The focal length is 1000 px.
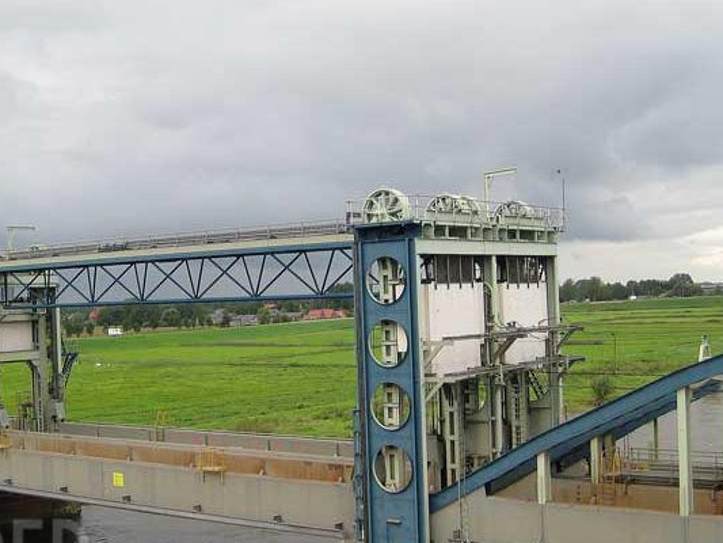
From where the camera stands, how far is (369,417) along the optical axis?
86.6 feet

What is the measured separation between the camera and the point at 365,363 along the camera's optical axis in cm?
2649

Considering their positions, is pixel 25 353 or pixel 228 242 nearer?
pixel 228 242

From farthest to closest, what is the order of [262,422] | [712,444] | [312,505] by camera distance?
[262,422] → [712,444] → [312,505]

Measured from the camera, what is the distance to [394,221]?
25.9 metres

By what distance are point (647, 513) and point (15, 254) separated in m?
28.4

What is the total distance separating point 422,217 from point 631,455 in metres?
10.1

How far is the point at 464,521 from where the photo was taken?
25625mm

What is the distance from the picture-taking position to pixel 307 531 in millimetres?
28773

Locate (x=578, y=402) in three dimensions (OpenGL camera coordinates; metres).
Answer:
(16.09, -9.71, -75.14)

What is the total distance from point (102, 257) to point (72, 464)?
24.3 ft

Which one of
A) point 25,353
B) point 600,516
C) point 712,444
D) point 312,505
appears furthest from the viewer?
point 712,444

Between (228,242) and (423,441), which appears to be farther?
(228,242)

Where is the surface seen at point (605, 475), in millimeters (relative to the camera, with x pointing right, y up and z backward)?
(6429, -5381, -26716)

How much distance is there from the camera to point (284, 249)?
30.4 m

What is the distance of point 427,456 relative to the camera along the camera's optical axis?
2780cm

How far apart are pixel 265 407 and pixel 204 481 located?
1813 inches

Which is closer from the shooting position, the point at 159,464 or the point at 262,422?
the point at 159,464

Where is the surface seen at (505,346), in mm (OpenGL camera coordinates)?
(4074, -2135, -28639)

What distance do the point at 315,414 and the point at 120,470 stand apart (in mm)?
39387

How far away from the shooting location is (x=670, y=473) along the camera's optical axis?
26.7 meters

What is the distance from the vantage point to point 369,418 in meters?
26.4

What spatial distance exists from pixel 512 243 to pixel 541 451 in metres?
8.03
